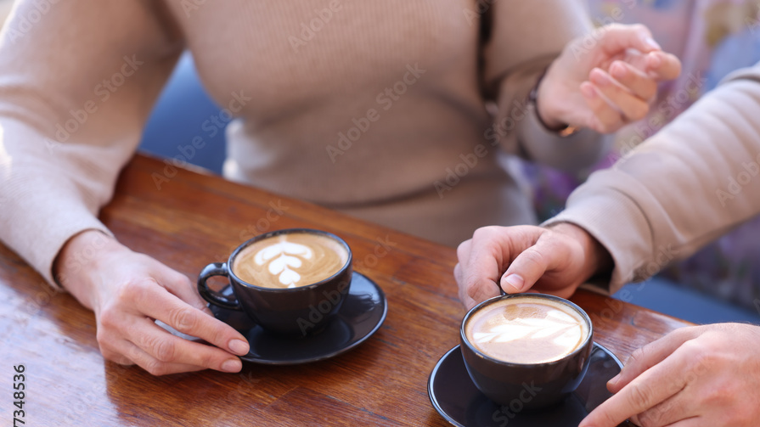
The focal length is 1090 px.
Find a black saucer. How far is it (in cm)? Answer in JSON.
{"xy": [506, 421], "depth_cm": 80.9}
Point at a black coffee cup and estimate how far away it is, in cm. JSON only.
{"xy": [278, 300], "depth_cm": 87.1}
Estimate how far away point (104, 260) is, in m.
0.98
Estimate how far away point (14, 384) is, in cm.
89.3
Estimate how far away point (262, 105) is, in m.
1.24
